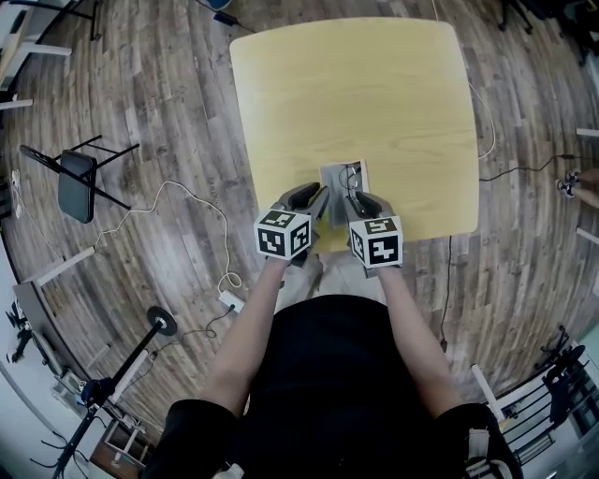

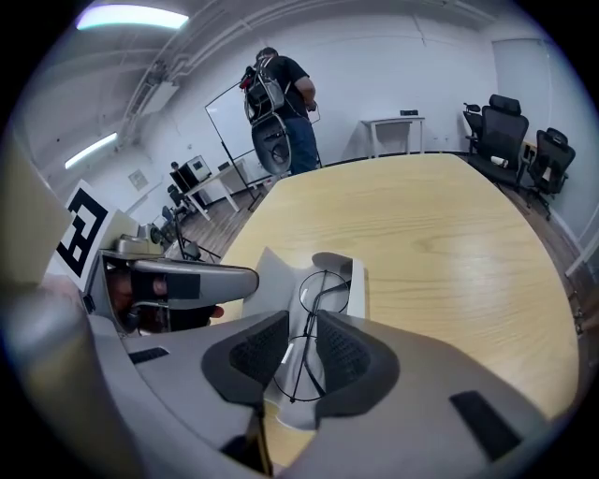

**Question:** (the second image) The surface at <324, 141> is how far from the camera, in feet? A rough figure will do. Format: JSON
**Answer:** {"value_ft": 8}

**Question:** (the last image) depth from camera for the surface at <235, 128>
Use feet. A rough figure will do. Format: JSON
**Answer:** {"value_ft": 6}

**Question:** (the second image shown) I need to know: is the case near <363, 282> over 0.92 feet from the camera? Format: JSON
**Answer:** {"value": false}

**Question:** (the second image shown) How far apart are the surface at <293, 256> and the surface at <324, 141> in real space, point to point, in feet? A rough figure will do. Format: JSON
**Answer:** {"value_ft": 9}

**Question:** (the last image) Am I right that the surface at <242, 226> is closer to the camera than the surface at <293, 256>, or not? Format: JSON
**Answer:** {"value": false}

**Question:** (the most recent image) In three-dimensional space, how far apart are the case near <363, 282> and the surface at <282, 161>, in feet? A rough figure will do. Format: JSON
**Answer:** {"value_ft": 4}

